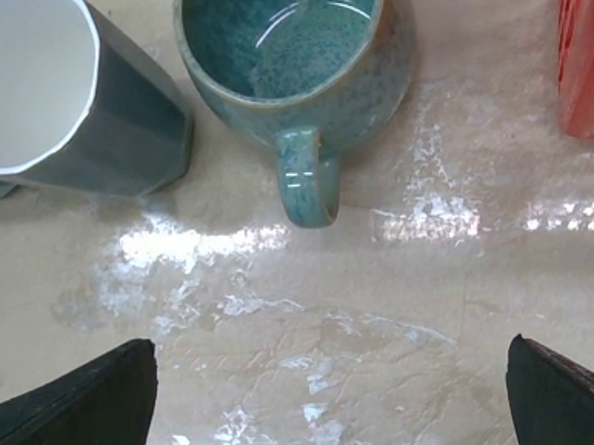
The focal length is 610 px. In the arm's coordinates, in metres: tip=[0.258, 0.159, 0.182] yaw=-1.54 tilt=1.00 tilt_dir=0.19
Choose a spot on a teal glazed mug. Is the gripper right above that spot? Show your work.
Teal glazed mug: pixel (294, 23)
Going straight down, the gripper lands at: (412, 347)
Offset right in the picture ≈ -0.057 m
Offset up in the picture ≈ 0.171 m
Picture right, in the arm's axes = (cos(yaw), sin(yaw)) = (cos(-1.54), sin(-1.54)) = (0.031, -1.000)
Picture up, in the arm's axes = (-sin(yaw), cos(yaw)) = (1.000, 0.031)
Move = offset right · picture right + offset up · picture up = -0.057 · (0.031, -1.000) + 0.171 · (1.000, 0.031) = (0.169, 0.062) m
New position = tip + move = (0.258, 0.159) + (0.169, 0.062) = (0.427, 0.221) m
Distance to move = √(0.169² + 0.062²) = 0.180 m
Lined up (within 0.02 m)? 0.180 ≥ 0.02, so no
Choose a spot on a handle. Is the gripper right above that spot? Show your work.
Handle: pixel (308, 179)
Going straight down, the gripper lands at: (412, 347)
Offset right in the picture ≈ -0.034 m
Offset up in the picture ≈ 0.071 m
Picture right, in the arm's axes = (cos(yaw), sin(yaw)) = (cos(-1.54), sin(-1.54)) = (0.031, -1.000)
Picture up, in the arm's axes = (-sin(yaw), cos(yaw)) = (1.000, 0.031)
Move = offset right · picture right + offset up · picture up = -0.034 · (0.031, -1.000) + 0.071 · (1.000, 0.031) = (0.070, 0.036) m
New position = tip + move = (0.258, 0.159) + (0.070, 0.036) = (0.328, 0.195) m
Distance to move = √(0.070² + 0.036²) = 0.079 m
Lined up (within 0.02 m)? 0.079 ≥ 0.02, so no
